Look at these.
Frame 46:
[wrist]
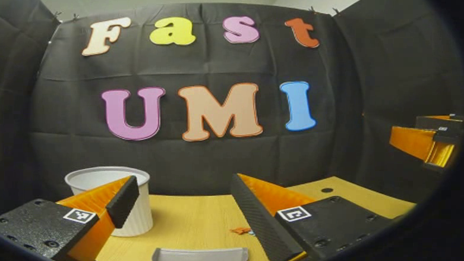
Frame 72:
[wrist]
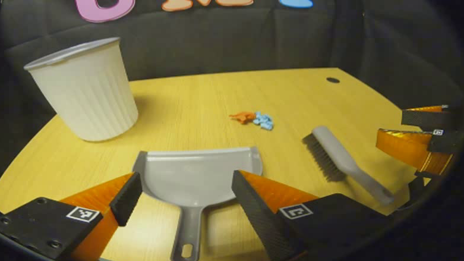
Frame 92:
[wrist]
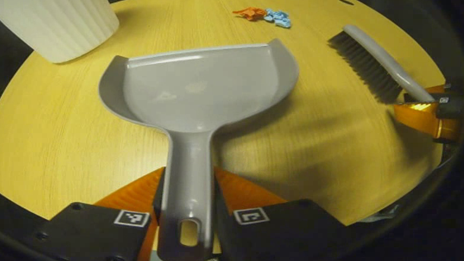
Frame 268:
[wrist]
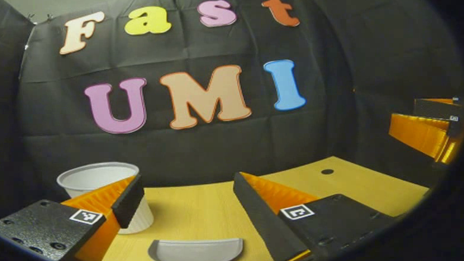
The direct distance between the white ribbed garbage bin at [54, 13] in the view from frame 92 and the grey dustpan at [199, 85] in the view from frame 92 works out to 26 centimetres.
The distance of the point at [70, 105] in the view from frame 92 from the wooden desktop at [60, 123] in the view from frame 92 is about 3 centimetres.
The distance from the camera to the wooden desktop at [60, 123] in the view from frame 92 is 18 centimetres.
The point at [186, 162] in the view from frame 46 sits 60 centimetres from the camera.
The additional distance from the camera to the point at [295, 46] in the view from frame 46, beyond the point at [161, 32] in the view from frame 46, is 12 centimetres.
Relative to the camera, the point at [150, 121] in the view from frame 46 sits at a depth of 57 centimetres.
